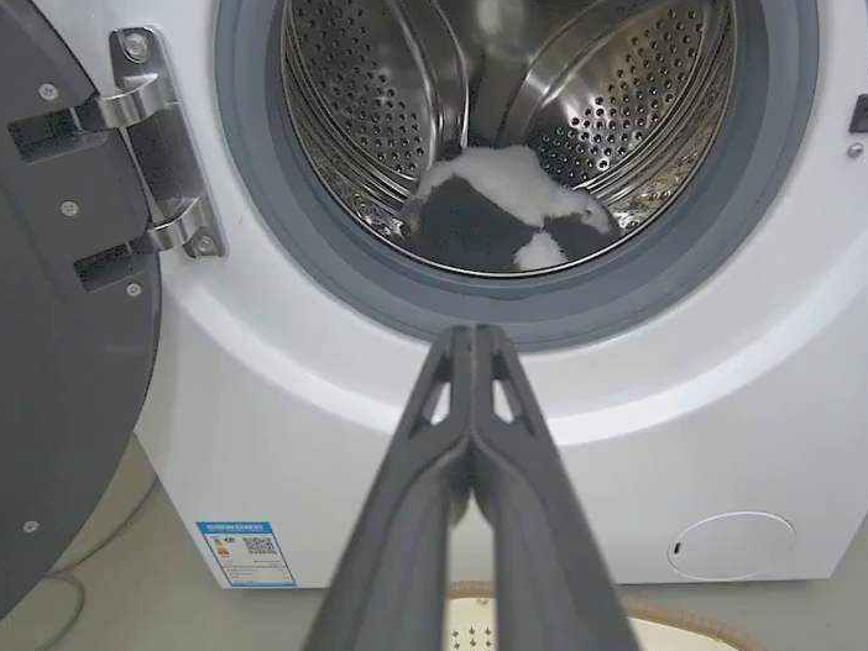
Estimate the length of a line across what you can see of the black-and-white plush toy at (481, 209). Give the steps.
Real span ≈ 20.7 cm
Opposite edges: (402, 212), (603, 206)
Span in the image = √((603 − 402)² + (212 − 206)²) = 201 px
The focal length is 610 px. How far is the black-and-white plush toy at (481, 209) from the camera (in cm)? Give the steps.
Distance from the camera = focal length × real span / span in the image = 610 × 20.7 / 201 = 62.8 cm
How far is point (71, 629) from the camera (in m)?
0.621
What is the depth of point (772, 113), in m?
0.342
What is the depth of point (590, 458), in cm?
48.2
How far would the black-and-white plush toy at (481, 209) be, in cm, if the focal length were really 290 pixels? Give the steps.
Distance from the camera = focal length × real span / span in the image = 290 × 20.7 / 201 = 29.9 cm
